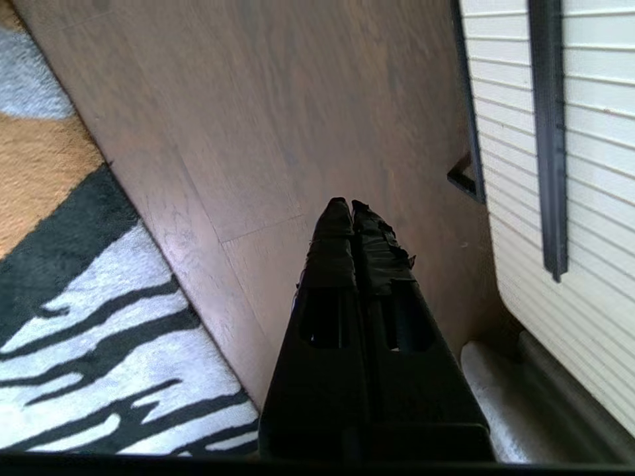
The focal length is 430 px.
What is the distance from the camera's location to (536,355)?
2.563ft

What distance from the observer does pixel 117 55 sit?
0.508 meters

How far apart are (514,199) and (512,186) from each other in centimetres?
1.5

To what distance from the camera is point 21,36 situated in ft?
1.566

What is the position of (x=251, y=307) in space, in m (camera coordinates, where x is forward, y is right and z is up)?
(0.690, -0.107, -0.113)

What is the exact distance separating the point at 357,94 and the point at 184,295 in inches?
15.50

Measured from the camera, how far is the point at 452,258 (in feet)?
2.395

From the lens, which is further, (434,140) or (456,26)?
(434,140)

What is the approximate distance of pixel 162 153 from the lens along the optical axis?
567 millimetres

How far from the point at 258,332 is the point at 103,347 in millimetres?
244

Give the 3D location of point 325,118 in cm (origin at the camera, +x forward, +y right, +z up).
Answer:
(58.9, 1.1, 16.5)

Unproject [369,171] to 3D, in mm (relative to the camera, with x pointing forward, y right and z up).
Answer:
(635, 77, 99)

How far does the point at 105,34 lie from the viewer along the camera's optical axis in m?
0.496

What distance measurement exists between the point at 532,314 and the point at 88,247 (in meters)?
0.599

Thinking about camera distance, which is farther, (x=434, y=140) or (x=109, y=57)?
(x=434, y=140)

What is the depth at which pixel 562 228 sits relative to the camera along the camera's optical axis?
393mm

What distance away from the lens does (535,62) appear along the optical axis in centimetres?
34.1

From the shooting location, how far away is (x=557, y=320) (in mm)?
471

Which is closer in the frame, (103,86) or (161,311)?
(103,86)

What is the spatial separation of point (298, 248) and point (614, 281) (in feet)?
1.365

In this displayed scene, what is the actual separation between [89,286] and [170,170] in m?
0.216
